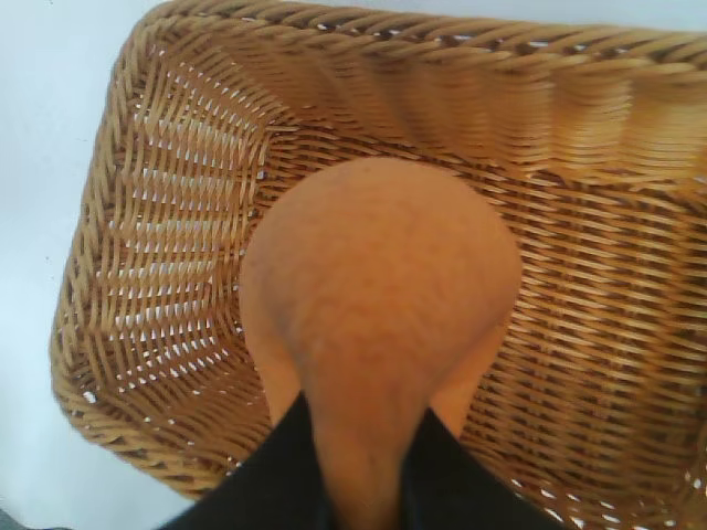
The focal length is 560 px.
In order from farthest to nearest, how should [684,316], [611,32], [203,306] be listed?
[203,306], [684,316], [611,32]

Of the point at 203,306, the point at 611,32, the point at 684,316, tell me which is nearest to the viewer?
the point at 611,32

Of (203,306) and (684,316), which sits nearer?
(684,316)

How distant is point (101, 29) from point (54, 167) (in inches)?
3.49

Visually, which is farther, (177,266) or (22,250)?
(22,250)

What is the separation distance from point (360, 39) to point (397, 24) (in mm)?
13

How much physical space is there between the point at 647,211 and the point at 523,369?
8.0 centimetres

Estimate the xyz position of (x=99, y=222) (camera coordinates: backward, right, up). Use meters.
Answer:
(-0.236, -0.106, 0.013)

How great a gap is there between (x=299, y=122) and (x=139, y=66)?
3.09 inches

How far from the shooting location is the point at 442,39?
18.1cm

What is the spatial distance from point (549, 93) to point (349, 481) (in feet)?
0.479

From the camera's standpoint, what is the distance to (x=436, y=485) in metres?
0.074

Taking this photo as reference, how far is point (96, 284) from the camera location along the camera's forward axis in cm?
24.2

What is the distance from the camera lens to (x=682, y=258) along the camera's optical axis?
21.7cm

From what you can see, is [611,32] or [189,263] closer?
[611,32]

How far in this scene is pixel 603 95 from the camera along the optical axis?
173mm

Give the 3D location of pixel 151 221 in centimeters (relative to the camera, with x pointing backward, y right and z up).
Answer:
(-25.4, -9.2, 1.4)

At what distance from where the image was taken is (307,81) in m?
0.237

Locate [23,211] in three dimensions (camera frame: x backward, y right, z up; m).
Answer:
(-0.362, -0.211, 0.026)

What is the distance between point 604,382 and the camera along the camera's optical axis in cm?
22.4

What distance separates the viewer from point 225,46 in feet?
0.756

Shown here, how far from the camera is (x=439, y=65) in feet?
0.615

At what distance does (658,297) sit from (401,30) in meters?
0.140
